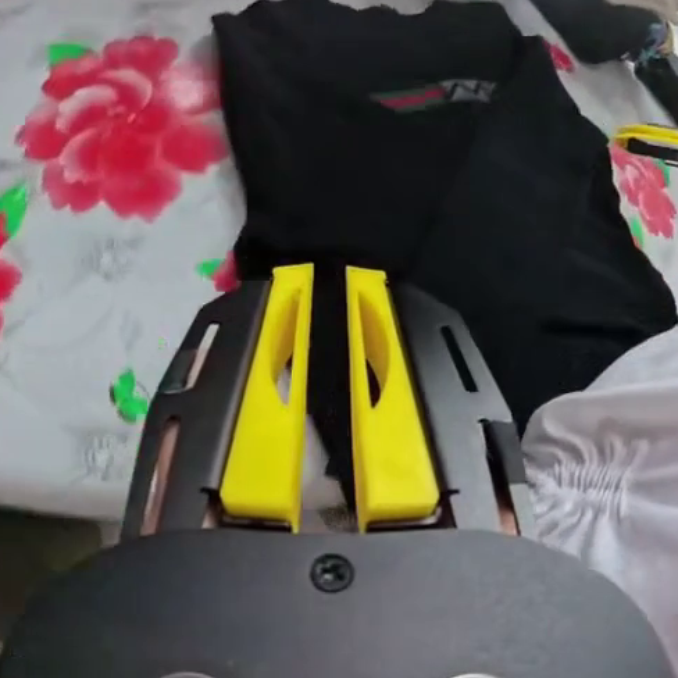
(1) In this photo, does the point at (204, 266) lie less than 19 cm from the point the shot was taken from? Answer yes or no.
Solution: no
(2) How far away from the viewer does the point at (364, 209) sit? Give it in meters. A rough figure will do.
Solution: 0.34 m
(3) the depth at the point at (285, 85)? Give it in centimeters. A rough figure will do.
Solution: 33 cm
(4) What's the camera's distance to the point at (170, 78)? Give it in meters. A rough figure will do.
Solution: 0.31 m
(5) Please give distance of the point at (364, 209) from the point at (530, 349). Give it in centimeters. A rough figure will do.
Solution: 22 cm
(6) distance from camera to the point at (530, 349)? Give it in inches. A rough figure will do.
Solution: 15 in
